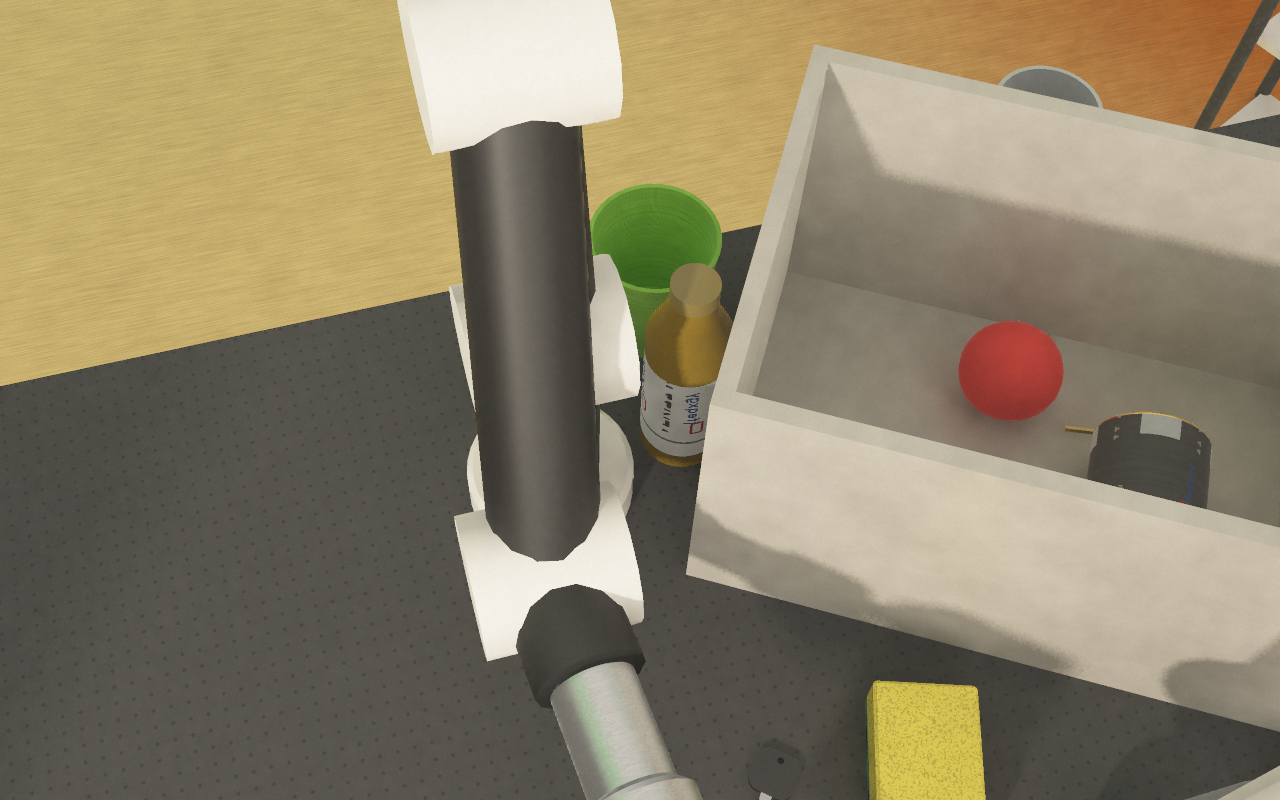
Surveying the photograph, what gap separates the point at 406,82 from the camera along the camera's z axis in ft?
7.250

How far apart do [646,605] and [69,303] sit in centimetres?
134.0

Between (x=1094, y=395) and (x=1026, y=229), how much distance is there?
0.140 m

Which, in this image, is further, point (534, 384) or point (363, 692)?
point (363, 692)

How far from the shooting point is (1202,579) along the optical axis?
2.537 feet

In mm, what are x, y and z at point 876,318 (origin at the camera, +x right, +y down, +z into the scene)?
(168, -58, 1048)

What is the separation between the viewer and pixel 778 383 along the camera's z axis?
101.8 centimetres

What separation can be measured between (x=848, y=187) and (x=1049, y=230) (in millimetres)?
132

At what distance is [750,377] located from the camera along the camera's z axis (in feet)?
2.946

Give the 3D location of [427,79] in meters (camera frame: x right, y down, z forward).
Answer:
(-0.093, -0.140, 0.644)

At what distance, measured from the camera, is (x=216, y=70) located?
7.254 feet

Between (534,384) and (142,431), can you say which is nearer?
(534,384)

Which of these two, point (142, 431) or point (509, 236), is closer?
point (509, 236)

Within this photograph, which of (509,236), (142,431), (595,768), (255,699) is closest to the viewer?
(509,236)

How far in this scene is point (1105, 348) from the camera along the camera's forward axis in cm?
104.1

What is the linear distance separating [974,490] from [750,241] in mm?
373

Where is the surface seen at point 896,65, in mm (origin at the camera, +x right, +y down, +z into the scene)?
(153, -200, 878)

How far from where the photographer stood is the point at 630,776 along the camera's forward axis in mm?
735

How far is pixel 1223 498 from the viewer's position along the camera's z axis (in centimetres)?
98.4

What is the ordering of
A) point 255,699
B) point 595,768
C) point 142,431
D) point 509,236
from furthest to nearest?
point 142,431 > point 255,699 > point 595,768 > point 509,236

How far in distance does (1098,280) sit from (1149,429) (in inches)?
4.49

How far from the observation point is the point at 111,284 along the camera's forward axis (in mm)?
2014

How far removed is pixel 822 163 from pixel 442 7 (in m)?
0.374
